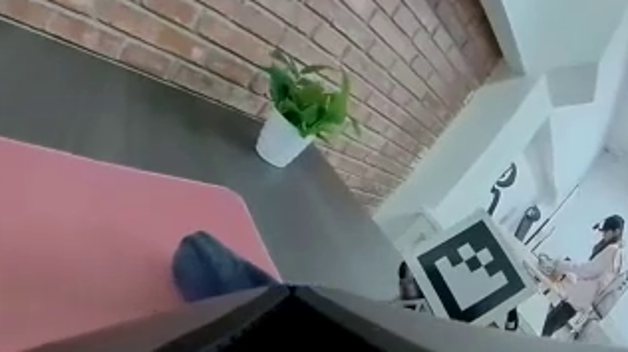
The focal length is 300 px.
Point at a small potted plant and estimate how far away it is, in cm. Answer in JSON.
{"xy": [309, 108], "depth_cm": 57.9}
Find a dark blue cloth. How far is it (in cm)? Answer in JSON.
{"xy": [207, 267], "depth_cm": 24.0}
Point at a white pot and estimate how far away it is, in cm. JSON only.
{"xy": [281, 140], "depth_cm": 57.0}
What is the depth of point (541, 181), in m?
2.80
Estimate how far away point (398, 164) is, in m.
1.21
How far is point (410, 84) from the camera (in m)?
0.95
